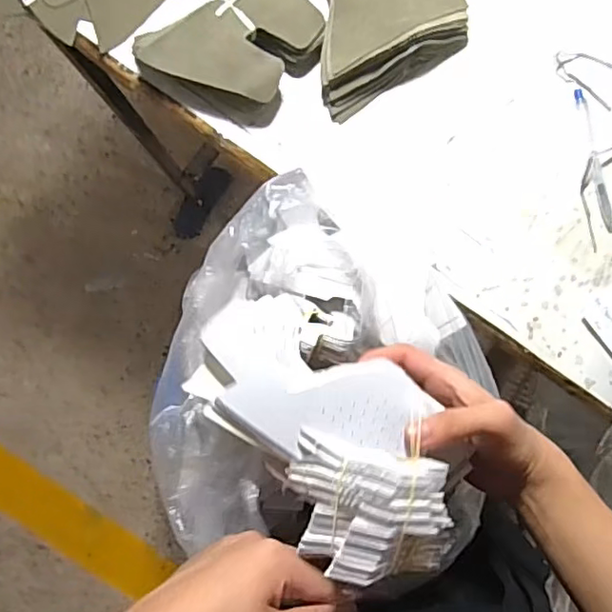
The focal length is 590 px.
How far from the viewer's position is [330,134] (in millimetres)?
578

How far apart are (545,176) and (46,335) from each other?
3.864 ft

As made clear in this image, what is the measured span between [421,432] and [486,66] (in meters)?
0.398

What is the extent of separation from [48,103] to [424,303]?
4.217 ft

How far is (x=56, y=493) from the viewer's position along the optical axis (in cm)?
138.1

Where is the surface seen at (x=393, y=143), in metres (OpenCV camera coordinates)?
(0.090, -0.163, 0.579)

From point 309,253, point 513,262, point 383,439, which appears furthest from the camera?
point 513,262

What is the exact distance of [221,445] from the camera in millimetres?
481

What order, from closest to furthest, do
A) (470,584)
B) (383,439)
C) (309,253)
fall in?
(383,439), (470,584), (309,253)

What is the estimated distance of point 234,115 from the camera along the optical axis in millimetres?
572

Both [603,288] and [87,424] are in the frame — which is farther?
[87,424]

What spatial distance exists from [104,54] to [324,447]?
43.8 centimetres

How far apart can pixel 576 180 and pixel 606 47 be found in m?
0.154

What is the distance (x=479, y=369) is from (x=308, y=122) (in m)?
0.289

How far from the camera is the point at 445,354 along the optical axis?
483mm

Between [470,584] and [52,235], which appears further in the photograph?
[52,235]

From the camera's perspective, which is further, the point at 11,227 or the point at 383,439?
the point at 11,227

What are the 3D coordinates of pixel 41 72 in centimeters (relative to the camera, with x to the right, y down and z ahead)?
(-61.1, -55.1, 146.4)

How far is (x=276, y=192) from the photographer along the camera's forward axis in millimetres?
493

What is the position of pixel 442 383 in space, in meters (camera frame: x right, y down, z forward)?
(0.104, 0.058, 0.434)

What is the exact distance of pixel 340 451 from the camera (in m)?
0.367

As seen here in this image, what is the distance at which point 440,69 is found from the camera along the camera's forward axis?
0.579m

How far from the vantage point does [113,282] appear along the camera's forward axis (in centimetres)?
142.1
